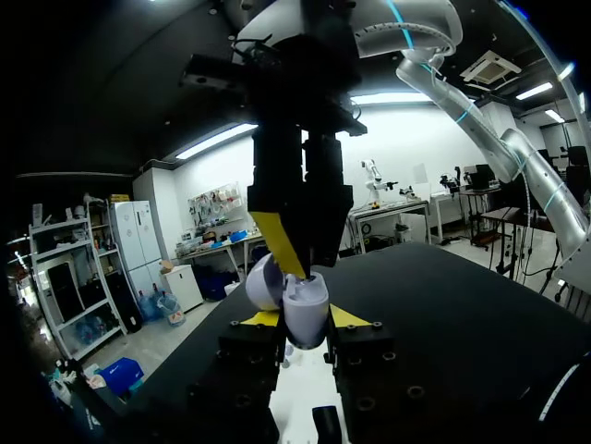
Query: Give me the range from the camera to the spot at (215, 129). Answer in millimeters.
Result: It's roughly 2613 mm from the lens.
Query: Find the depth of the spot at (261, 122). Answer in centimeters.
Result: About 8.0 cm.
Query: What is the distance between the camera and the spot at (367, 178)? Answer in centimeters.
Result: Somewhere near 287.5 cm.
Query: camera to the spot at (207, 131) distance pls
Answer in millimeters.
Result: 2608 mm.
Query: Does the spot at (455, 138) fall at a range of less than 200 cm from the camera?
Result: No
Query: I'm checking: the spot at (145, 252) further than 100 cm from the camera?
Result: Yes
